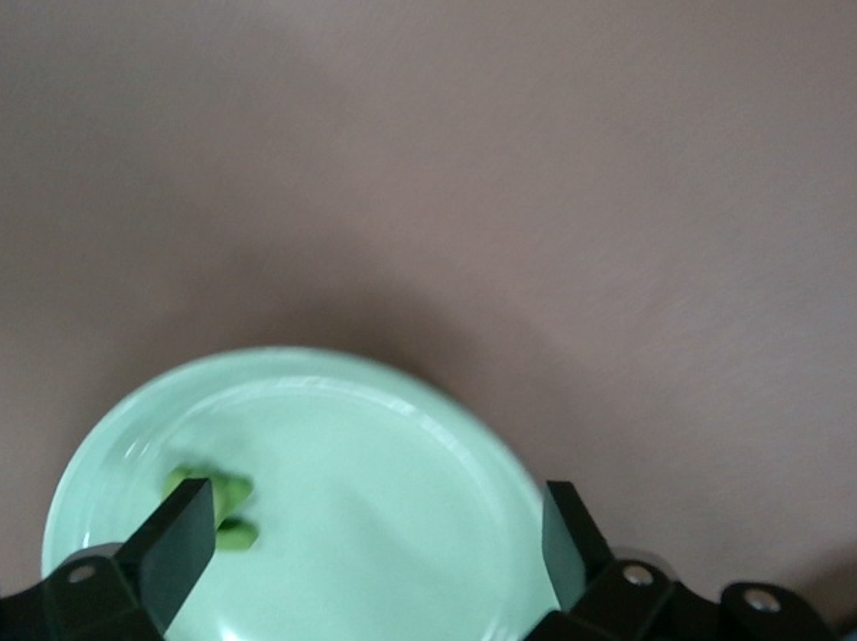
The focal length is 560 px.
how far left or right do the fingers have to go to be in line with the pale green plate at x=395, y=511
right: 3 mm
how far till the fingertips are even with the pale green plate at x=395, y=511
58 mm
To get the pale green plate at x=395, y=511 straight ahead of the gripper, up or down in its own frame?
down
